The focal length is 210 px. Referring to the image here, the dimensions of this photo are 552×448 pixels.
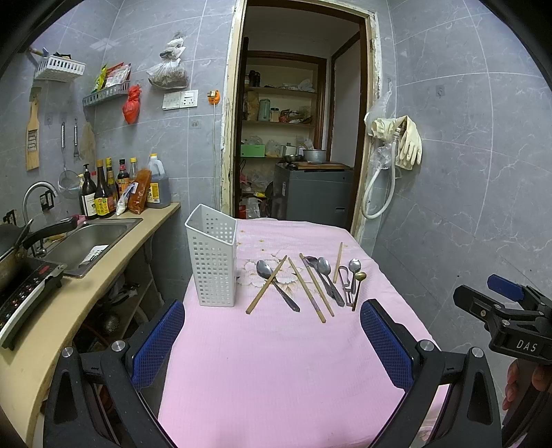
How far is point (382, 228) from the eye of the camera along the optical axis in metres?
1.061

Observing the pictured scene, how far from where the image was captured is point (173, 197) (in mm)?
945

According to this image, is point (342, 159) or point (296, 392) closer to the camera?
point (296, 392)

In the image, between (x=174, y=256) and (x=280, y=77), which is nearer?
(x=174, y=256)

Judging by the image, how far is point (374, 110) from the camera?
804 mm

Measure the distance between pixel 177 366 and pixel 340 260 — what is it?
48.1 centimetres

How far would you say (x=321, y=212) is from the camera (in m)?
1.443

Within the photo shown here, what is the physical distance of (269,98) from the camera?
1.886 m

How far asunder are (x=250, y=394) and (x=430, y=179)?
929 mm

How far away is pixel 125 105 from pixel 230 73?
0.515m

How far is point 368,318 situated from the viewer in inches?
3.75

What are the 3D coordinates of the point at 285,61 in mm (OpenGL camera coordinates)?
(136, 1871, -1633)

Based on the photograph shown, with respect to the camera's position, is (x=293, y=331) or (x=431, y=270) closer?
(x=293, y=331)

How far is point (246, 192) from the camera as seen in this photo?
2195 millimetres

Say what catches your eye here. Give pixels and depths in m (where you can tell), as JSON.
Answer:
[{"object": "pink tablecloth", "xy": [276, 362], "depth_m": 0.285}, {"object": "white perforated utensil holder", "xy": [213, 262], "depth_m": 0.342}, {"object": "hose", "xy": [393, 167], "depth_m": 0.811}, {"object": "doorway", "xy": [296, 138], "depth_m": 2.077}, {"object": "stove", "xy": [23, 289]}, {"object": "sink", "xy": [86, 241]}]

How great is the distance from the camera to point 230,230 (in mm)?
430

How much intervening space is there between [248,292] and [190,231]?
0.189 meters

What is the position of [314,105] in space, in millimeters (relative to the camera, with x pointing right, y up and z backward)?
(442, 1430, -1897)
